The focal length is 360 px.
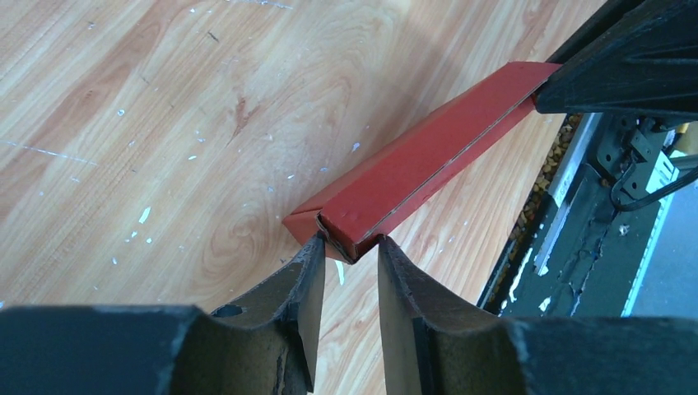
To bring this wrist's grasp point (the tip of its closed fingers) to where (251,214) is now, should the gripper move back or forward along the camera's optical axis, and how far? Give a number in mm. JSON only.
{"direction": "forward", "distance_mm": 53}

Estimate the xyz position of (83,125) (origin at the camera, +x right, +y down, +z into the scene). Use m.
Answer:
(-0.136, -0.038, 0.175)

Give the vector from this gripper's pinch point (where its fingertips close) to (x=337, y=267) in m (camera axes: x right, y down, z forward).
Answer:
(-0.009, 0.023, 0.070)

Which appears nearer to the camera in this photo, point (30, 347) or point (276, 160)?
point (30, 347)

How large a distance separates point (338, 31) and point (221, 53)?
2.95 inches

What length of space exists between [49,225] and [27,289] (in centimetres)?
3.1

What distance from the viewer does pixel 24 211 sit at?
16.5 cm

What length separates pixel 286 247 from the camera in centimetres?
20.9

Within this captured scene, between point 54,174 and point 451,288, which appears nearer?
point 54,174

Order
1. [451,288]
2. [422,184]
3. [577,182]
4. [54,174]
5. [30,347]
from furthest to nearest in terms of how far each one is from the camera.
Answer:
[577,182], [451,288], [54,174], [422,184], [30,347]

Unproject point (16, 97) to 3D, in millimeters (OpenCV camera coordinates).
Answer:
(-160, -49, 166)

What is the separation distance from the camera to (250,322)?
0.213ft

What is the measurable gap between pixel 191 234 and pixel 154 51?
10.0cm

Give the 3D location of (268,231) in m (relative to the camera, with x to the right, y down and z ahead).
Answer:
(-0.050, 0.018, 0.206)

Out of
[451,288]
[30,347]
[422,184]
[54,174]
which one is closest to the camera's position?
[30,347]

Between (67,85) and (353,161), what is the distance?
0.505ft

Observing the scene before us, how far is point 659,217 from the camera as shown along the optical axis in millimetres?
334

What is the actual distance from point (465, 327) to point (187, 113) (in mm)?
185

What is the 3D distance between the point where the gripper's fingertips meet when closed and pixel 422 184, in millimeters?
38

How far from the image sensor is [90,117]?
17.6 cm

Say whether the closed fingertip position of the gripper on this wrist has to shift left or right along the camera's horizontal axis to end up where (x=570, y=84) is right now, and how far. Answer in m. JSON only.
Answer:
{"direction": "right", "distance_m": 0.092}

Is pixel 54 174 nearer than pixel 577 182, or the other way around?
pixel 54 174

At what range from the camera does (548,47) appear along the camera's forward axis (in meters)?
0.296

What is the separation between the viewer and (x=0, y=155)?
163 mm

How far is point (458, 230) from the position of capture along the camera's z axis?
0.253 metres

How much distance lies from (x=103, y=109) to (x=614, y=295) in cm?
39.6

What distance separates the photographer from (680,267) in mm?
344
